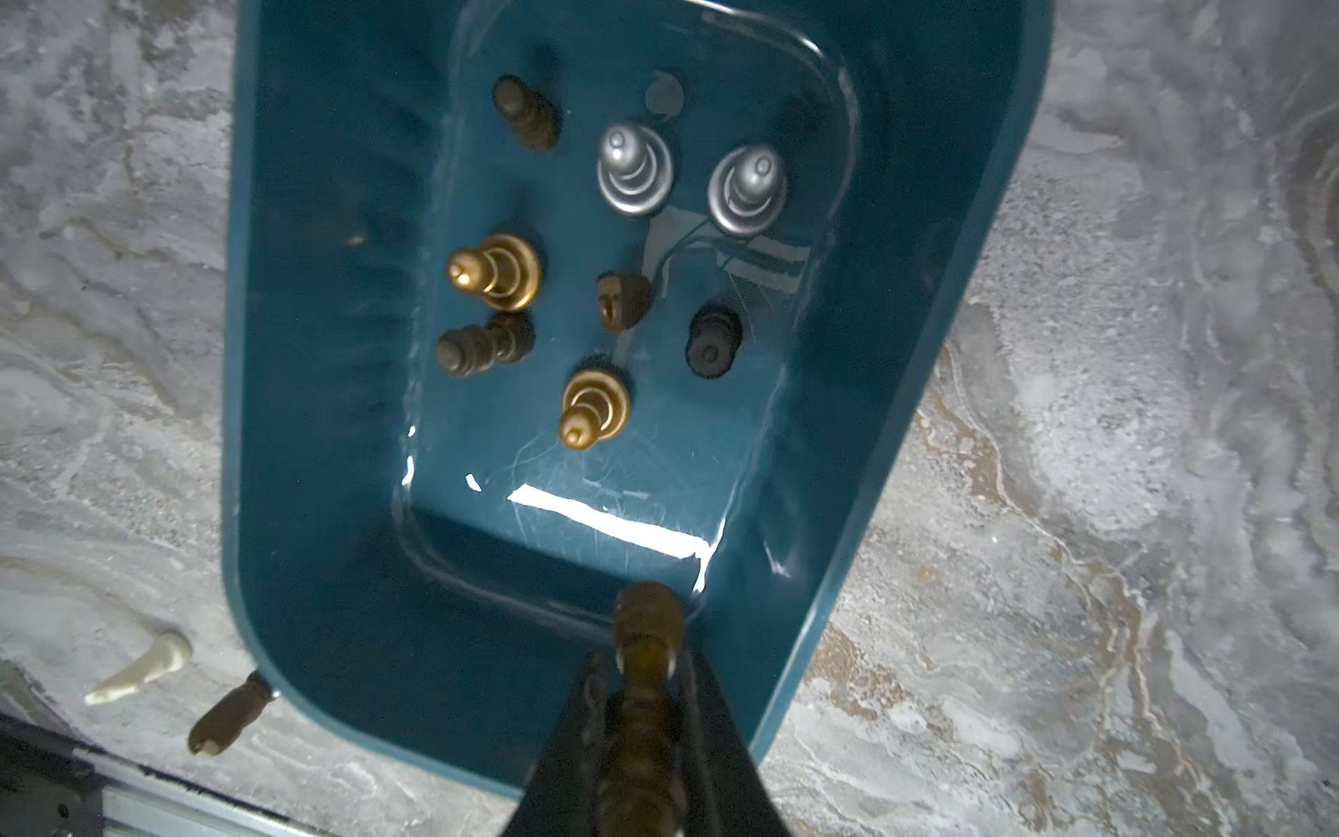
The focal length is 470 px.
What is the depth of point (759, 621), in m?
0.149
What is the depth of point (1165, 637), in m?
0.181
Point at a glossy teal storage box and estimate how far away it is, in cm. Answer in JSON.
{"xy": [434, 547], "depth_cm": 19.7}
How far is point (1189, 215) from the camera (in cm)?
15.0
